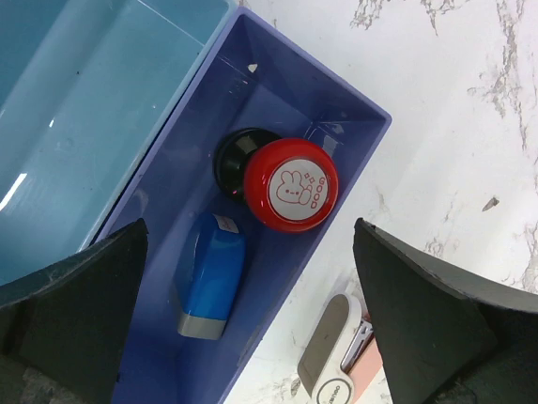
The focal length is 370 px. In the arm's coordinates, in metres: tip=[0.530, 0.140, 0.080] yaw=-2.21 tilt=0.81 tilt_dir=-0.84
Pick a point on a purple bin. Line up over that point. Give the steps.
Purple bin: pixel (265, 66)
Spot straight below the gripper: (227, 209)
Offset right in the image ≈ 0.014 m
Offset up in the image ≈ 0.072 m
Image right, in the arm's axes = (cos(yaw), sin(yaw)) = (cos(-2.21), sin(-2.21)) = (-0.597, -0.803)
Image up, in the arm's axes = (-sin(yaw), cos(yaw)) = (0.803, -0.597)
Move = offset right × image right + offset up × image up = 0.014 × (-0.597, -0.803) + 0.072 × (0.803, -0.597) = (0.049, -0.054) m
Goal = tip + move = (0.530, 0.140) + (0.049, -0.054) = (0.579, 0.086) m
Distance to move = √(0.049² + (-0.054)²) = 0.073 m
Lined up before the move (within 0.02 m)? 0.073 ≥ 0.02, so no
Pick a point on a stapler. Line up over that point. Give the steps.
Stapler: pixel (326, 357)
Spot straight below the gripper: (227, 209)
Offset right in the image ≈ 0.053 m
Offset up in the image ≈ -0.084 m
Image right, in the arm's axes = (cos(yaw), sin(yaw)) = (cos(-2.21), sin(-2.21)) = (-0.597, -0.803)
Image up, in the arm's axes = (-sin(yaw), cos(yaw)) = (0.803, -0.597)
Move = offset right × image right + offset up × image up = 0.053 × (-0.597, -0.803) + (-0.084) × (0.803, -0.597) = (-0.099, 0.008) m
Goal = tip + move = (0.530, 0.140) + (-0.099, 0.008) = (0.431, 0.148) m
Distance to move = √((-0.099)² + 0.008²) = 0.099 m
Lined up before the move (within 0.02 m)? 0.099 ≥ 0.02, so no
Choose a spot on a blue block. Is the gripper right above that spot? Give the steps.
Blue block: pixel (210, 277)
Spot straight below the gripper: (227, 209)
Offset right in the image ≈ -0.014 m
Offset up in the image ≈ -0.024 m
Image right, in the arm's axes = (cos(yaw), sin(yaw)) = (cos(-2.21), sin(-2.21)) = (-0.597, -0.803)
Image up, in the arm's axes = (-sin(yaw), cos(yaw)) = (0.803, -0.597)
Move = offset right × image right + offset up × image up = -0.014 × (-0.597, -0.803) + (-0.024) × (0.803, -0.597) = (-0.011, 0.026) m
Goal = tip + move = (0.530, 0.140) + (-0.011, 0.026) = (0.519, 0.166) m
Distance to move = √((-0.011)² + 0.026²) = 0.028 m
Lined up (within 0.02 m)? 0.028 ≥ 0.02, so no
